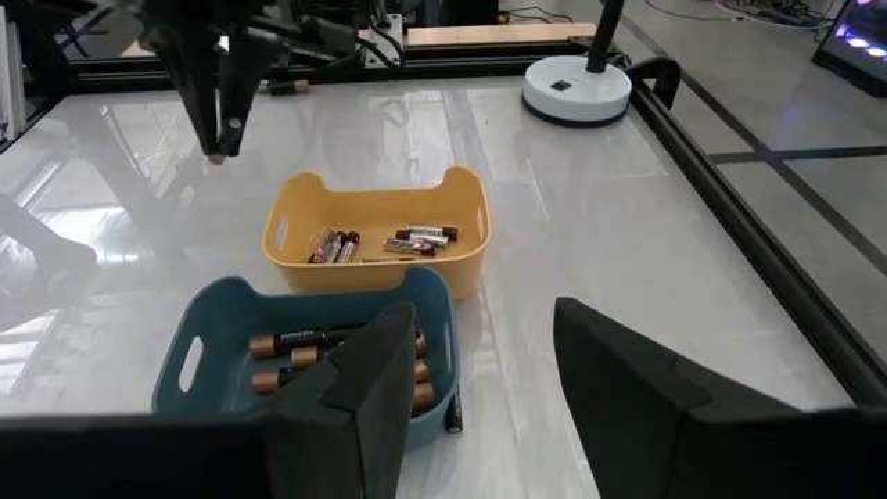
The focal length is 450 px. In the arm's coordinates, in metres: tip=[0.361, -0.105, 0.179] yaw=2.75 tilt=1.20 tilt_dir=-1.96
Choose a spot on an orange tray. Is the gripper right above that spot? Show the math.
Orange tray: at (381, 241)
Spot straight below the gripper: below the image
Error right in the image ≈ -0.062 m
Error up in the image ≈ 0.216 m
Image right, in the arm's axes = (cos(yaw), sin(yaw)) = (cos(2.75), sin(2.75)) = (-0.924, 0.382)
Image up, in the arm's axes = (-sin(yaw), cos(yaw)) = (-0.382, -0.924)
Move = error right × image right + error up × image up = -0.062 × (-0.924, 0.382) + 0.216 × (-0.382, -0.924) = (-0.025, -0.223) m
New position = tip + move = (0.361, -0.105) + (-0.025, -0.223) = (0.336, -0.328) m
Length of the move = √((-0.025)² + (-0.223)²) = 0.224 m
Lined up (within 0.02 m)? 0.224 ≥ 0.02, so no
